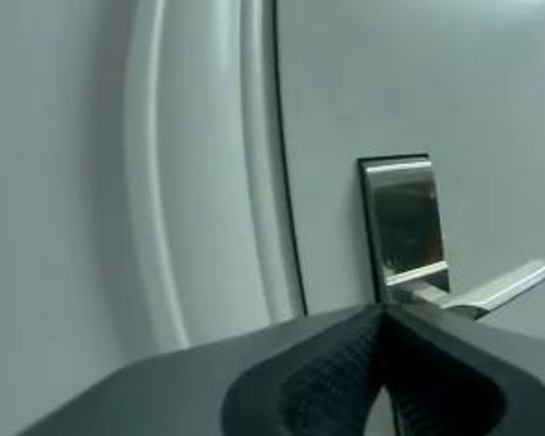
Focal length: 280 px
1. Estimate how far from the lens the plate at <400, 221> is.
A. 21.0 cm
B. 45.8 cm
A
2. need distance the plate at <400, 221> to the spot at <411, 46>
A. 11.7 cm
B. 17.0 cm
B
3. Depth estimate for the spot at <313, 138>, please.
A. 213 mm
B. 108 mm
A
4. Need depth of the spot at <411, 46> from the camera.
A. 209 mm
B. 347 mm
A
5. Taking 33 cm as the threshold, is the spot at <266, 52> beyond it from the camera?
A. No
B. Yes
A
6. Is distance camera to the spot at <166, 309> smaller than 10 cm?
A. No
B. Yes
A
